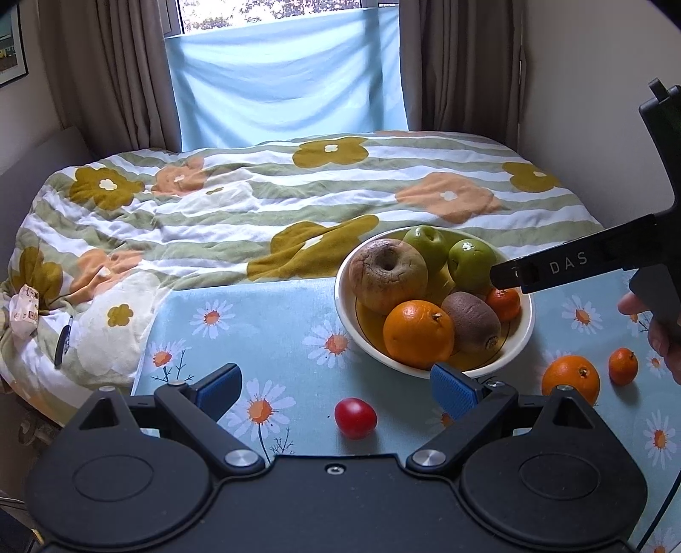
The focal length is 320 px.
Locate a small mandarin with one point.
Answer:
(622, 366)

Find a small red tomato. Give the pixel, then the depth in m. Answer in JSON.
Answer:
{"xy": [354, 417], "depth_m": 0.224}

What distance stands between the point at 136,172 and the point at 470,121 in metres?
1.490

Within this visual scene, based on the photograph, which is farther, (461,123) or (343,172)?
(461,123)

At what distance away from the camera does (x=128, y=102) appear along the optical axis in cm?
101.7

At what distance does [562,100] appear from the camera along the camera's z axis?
79.3 cm

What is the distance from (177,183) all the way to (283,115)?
2.098 ft

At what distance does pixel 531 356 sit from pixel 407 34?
1.340 metres

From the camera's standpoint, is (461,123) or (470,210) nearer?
(470,210)

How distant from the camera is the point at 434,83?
113.9cm

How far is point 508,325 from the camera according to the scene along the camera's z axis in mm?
277

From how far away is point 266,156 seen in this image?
1.034 metres

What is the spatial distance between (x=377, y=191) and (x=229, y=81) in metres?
1.008

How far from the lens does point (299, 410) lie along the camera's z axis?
254 mm

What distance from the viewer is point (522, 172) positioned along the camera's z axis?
88.4 cm

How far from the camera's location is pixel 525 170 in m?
0.887

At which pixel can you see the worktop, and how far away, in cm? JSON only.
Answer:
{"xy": [264, 310], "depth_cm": 33.5}

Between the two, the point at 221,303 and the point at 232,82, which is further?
the point at 232,82

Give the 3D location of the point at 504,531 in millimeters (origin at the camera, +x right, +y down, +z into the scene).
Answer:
(29, 41, 37)

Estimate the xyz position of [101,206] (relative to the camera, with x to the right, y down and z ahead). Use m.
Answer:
(-0.804, -0.304, 0.842)

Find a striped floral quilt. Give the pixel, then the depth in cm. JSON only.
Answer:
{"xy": [256, 204], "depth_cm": 86.2}
